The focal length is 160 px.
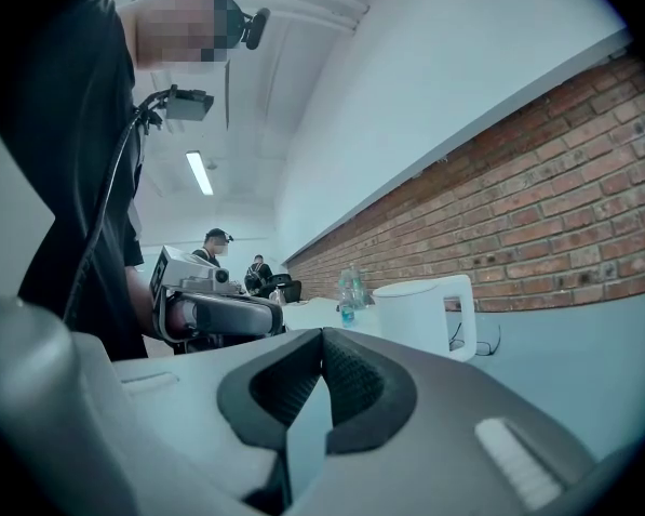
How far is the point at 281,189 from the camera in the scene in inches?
121.92

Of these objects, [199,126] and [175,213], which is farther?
[175,213]

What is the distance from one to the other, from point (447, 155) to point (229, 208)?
4.229 metres

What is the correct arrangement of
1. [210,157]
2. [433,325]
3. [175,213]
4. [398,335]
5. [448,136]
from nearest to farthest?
1. [433,325]
2. [398,335]
3. [448,136]
4. [210,157]
5. [175,213]

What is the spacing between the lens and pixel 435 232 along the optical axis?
2.233 ft

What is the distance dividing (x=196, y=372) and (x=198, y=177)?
324.6 cm

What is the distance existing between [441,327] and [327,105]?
176.9cm

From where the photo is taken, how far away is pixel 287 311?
56.77 inches

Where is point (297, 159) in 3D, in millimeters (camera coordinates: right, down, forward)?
(-351, -1368, 2040)

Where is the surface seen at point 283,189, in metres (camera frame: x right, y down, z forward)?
(-0.753, -1.304, 2.942)

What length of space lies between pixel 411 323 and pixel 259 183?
374.7 centimetres

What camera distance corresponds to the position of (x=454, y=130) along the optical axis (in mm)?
393

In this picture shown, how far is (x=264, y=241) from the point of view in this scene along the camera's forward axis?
3843 millimetres

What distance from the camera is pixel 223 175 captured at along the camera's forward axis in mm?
2697

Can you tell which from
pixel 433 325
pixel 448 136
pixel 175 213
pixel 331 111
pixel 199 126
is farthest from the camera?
pixel 175 213

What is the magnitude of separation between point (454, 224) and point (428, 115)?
0.482m

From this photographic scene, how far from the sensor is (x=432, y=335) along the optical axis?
250 mm

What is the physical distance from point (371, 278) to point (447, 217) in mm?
672

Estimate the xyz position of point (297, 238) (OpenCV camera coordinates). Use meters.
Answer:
(-0.359, -0.279, 2.320)

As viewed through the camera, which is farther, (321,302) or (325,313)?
(321,302)

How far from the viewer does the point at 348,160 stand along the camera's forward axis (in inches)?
40.29

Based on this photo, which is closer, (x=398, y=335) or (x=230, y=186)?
(x=398, y=335)

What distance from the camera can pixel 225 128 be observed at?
1.691 m
